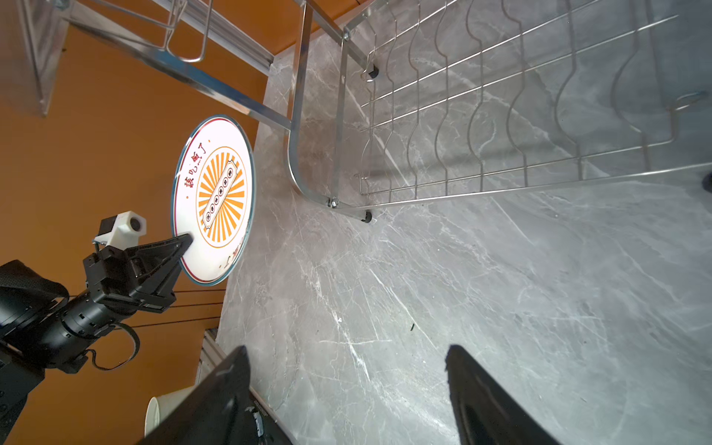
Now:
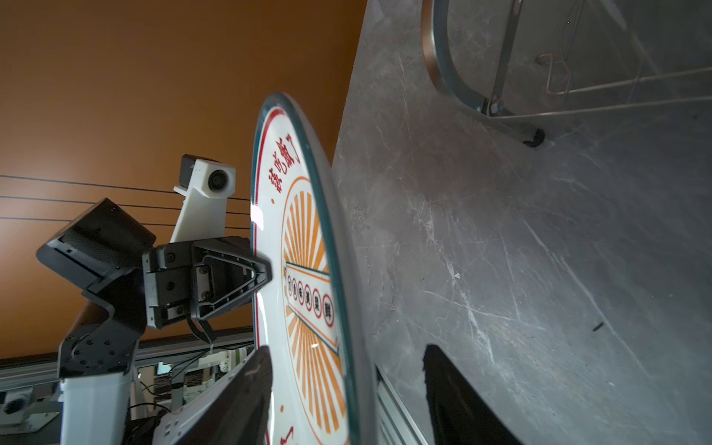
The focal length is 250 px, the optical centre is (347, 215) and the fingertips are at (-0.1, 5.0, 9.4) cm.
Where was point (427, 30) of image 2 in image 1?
[287, 164]
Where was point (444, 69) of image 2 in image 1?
[300, 185]
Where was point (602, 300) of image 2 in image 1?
[411, 309]
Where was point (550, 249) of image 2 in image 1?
[385, 285]
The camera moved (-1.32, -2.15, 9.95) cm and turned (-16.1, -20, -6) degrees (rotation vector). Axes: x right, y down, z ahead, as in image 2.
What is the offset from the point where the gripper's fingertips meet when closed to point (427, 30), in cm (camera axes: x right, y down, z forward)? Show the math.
In image 1: (287, 164)
Lens distortion: small, but non-square pixels can throw off triangulation
Depth: about 15.7 cm
Right of the camera: about 5.1 cm
Down from the camera: about -10.9 cm
From the fingertips = (right, down, depth) - fingertips = (5.1, -10.9, 15.7) - (-0.1, 5.0, 9.4) = (5.2, -15.9, 6.3) cm
Between the fingers? no
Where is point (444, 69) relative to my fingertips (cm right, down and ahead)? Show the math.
In image 1: (300, 185)
Lens distortion: small
Without the rotation = (300, 185) rotated by (16.1, 20, 6) degrees = (396, 108)
Parallax in x = 396 - 444 = -48 px
Pixels from centre = 396 - 347 = 49 px
Depth = (focal length * move right - pixels from centre * move ahead) / parallax = (250 * (-1.32) - 49 * 9.95) / (-48) = (-330 - 487.55) / (-48) = -817.55 / (-48) = 17.0 cm
Right of the camera: about 6.6 cm
Down from the camera: about -9.3 cm
From the fingertips = (right, down, depth) - fingertips = (6.6, -9.3, 17.0) - (-0.1, 5.0, 9.4) = (6.7, -14.3, 7.6) cm
Between the fingers? no
